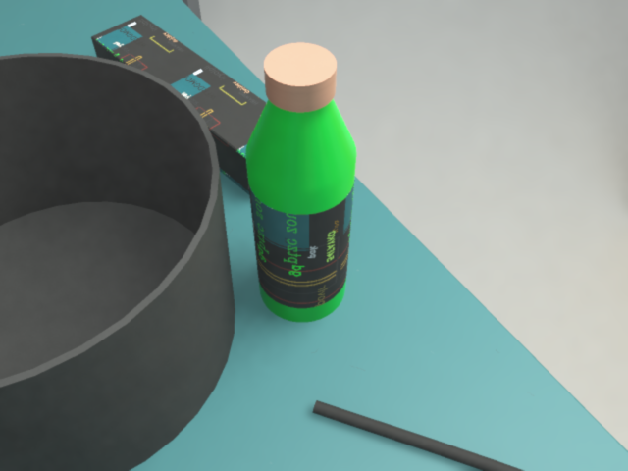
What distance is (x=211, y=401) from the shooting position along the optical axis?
33.1 cm

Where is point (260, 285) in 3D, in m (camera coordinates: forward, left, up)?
(0.360, 0.031, -0.029)

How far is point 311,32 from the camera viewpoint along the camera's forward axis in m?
2.170

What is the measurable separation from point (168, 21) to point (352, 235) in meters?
0.294

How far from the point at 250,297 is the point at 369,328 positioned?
73 mm

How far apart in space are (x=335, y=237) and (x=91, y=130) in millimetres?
166

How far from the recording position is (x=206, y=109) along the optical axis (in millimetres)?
427

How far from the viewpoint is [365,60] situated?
2.070 meters

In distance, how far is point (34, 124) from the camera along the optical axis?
363mm

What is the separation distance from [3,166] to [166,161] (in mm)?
102

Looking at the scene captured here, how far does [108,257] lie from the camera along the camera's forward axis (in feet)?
1.267

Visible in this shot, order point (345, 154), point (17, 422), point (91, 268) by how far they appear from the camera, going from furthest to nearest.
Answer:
point (91, 268), point (345, 154), point (17, 422)

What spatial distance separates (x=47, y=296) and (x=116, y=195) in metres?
0.080

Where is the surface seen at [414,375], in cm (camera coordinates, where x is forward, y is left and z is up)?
(34.2, -5.5, -7.7)

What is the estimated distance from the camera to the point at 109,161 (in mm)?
387

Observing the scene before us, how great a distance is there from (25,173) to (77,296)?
0.283 feet

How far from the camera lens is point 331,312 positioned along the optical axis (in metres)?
0.366

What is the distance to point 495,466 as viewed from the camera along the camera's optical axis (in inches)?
11.96

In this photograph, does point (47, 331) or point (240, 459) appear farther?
point (47, 331)

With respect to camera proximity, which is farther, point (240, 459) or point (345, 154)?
point (240, 459)

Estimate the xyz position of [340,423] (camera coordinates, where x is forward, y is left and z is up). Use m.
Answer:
(0.324, -0.013, -0.097)

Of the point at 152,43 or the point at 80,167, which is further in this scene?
the point at 152,43

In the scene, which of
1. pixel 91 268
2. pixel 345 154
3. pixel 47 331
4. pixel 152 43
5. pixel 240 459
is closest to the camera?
pixel 345 154
